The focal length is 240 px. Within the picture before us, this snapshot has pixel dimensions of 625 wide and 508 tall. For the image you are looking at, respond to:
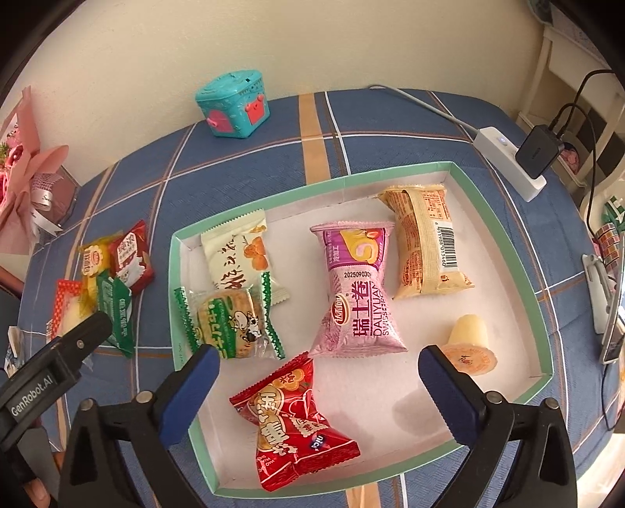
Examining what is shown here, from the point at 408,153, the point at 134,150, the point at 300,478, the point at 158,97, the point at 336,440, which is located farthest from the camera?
the point at 134,150

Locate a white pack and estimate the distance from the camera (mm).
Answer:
(238, 254), 192 mm

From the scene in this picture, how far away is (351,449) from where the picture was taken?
0.362ft

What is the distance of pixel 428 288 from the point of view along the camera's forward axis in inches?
6.47

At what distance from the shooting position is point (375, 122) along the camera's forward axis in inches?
10.74

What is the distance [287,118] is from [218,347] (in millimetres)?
315

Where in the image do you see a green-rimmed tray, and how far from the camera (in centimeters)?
(313, 186), 20.3 centimeters

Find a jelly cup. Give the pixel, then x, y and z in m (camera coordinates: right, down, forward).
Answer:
(471, 344), at (0.098, 0.044, 0.125)

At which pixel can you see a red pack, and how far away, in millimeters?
[292, 422], 122 millimeters

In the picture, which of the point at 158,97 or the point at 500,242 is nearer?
the point at 500,242

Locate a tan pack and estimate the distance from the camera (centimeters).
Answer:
(426, 238), 15.9 centimeters

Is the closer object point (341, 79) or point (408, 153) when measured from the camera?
point (408, 153)

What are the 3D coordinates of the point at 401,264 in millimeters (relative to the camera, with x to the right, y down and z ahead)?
(66, -8, 179)

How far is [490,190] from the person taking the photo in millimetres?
221

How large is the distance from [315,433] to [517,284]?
0.205m

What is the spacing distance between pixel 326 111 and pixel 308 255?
0.241 metres

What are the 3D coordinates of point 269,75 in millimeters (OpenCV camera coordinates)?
(-77, -331, 291)

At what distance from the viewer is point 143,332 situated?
7.78 inches

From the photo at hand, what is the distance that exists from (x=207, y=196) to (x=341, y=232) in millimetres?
175

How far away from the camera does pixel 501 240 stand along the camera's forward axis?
0.173m

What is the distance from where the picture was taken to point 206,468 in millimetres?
128

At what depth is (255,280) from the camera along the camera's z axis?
7.09 inches

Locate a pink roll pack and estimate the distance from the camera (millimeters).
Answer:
(358, 289), 149 millimeters
